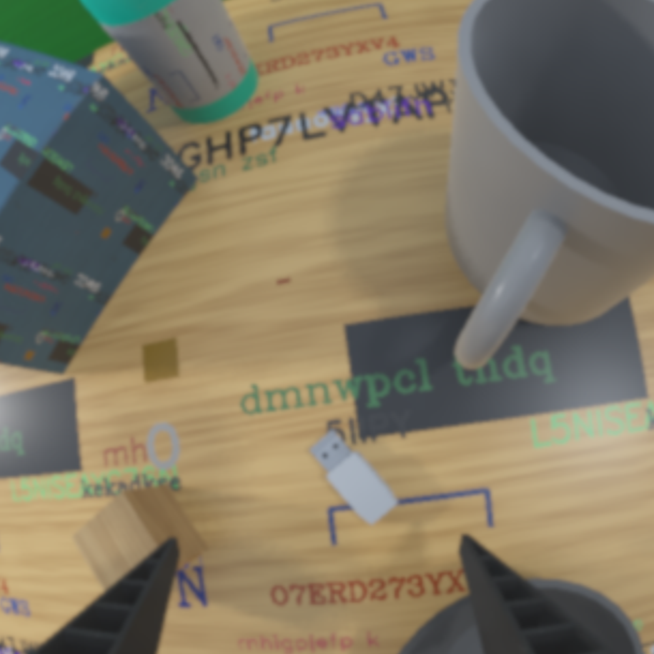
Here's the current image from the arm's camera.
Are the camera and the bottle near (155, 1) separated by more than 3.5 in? yes
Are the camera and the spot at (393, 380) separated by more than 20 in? no
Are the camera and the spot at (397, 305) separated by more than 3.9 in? yes
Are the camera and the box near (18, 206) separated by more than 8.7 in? no
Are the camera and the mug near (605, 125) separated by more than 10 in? no
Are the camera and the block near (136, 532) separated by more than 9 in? no
